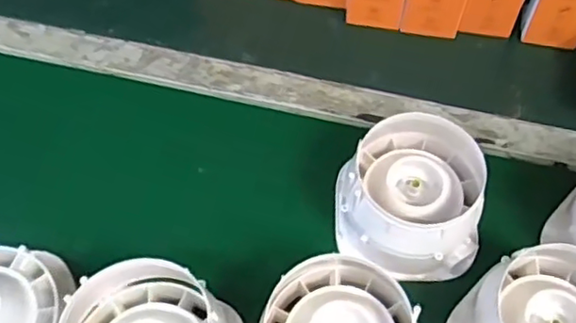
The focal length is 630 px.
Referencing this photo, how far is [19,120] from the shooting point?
66.5 centimetres

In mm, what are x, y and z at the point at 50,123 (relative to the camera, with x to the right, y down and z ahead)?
(-241, -39, 663)

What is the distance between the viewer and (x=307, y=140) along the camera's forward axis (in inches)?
26.06

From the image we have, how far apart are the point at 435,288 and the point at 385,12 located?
314mm

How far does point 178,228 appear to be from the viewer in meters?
0.628

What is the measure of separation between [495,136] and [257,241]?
0.894 ft

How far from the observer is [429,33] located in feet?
2.370

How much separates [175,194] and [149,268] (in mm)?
136

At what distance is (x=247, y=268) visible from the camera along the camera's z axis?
24.02 inches

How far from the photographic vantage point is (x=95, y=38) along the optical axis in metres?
0.732

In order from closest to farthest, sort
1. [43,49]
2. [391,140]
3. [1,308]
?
[1,308]
[391,140]
[43,49]

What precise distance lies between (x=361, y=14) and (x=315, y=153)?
0.180 metres

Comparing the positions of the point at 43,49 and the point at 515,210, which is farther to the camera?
the point at 43,49

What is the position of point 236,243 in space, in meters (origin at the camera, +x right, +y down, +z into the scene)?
(-0.049, 0.080, 0.623)

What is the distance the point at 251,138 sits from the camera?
66.4 centimetres

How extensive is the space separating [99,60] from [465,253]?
0.445m

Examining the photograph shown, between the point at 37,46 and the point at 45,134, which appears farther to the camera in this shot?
the point at 37,46

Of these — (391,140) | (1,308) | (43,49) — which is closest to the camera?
(1,308)

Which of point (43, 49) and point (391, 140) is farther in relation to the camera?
point (43, 49)

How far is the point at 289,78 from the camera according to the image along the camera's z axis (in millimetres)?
695

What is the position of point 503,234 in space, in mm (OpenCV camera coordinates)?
(215, 72, 614)

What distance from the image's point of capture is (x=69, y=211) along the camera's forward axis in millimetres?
636

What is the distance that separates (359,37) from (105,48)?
29.2cm
